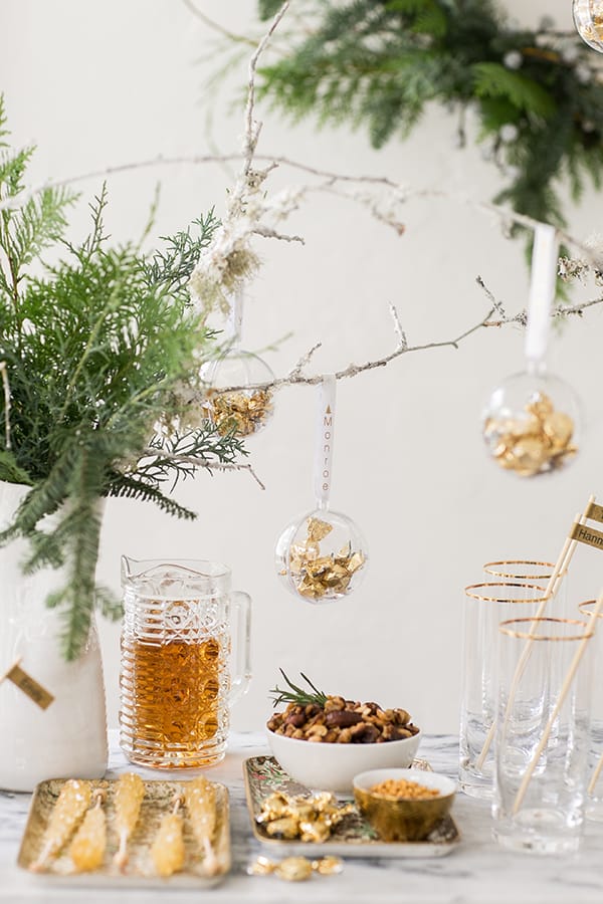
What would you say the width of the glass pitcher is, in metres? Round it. approx. 0.1 m
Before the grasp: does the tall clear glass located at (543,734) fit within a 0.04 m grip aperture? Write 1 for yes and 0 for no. 0
